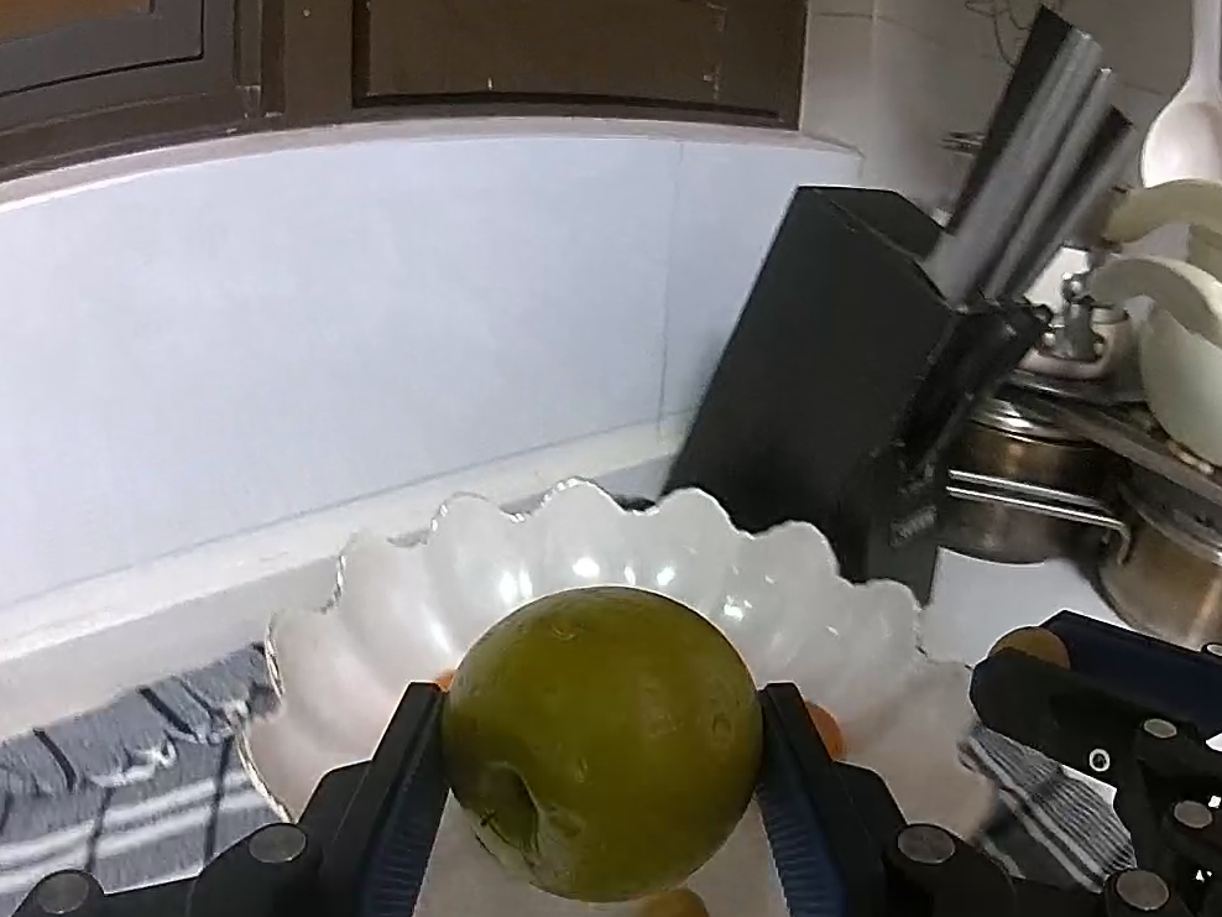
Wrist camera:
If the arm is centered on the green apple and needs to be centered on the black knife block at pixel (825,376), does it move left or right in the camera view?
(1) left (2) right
2

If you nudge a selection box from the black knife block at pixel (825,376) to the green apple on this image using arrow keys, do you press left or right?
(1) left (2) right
1

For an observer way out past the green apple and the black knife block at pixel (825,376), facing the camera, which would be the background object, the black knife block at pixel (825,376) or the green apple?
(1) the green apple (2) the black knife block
1

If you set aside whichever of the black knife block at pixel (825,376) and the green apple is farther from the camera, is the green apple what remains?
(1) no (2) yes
2

